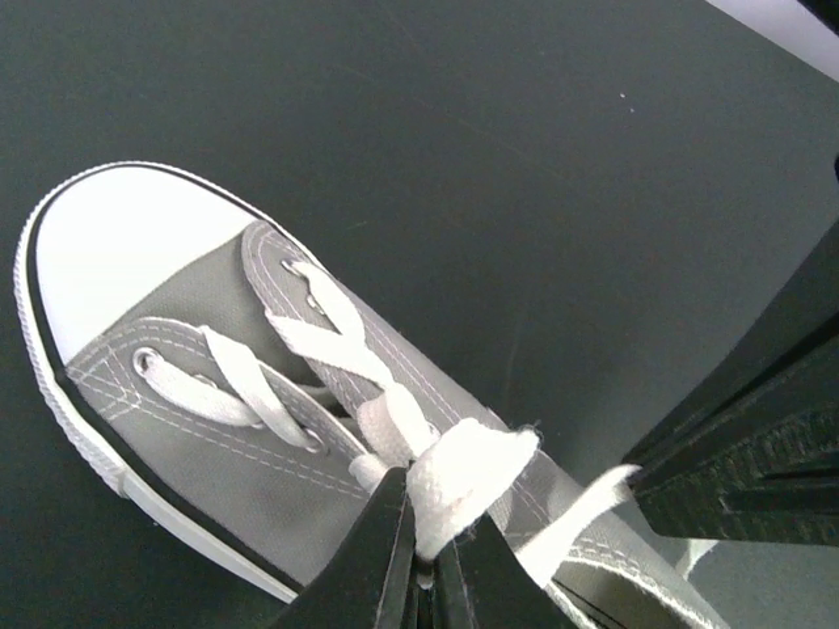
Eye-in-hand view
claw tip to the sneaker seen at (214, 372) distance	0.068 m
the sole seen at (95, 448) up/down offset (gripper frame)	Down 0.021 m
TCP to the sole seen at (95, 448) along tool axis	0.036 m
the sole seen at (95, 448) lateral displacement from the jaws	Left 0.089 m
